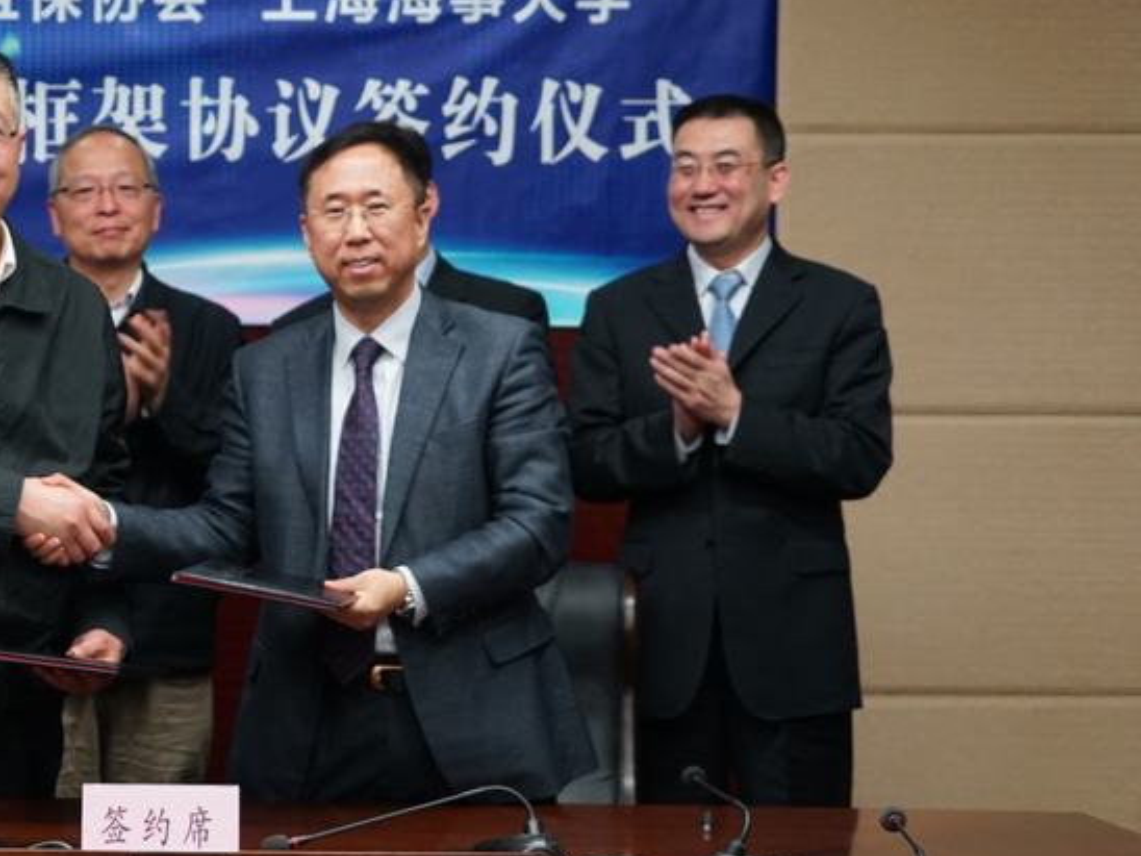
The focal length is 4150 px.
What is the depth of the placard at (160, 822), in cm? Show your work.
Opposite edges: (82, 817), (239, 818)
Actual span ≈ 19.4 cm
Span in pixels = √((239 − 82)² + (818 − 817)²) = 157 px
Distance = focal length × actual span ÷ span in pixels = 4150 × 19.4 ÷ 157 = 512.8 cm
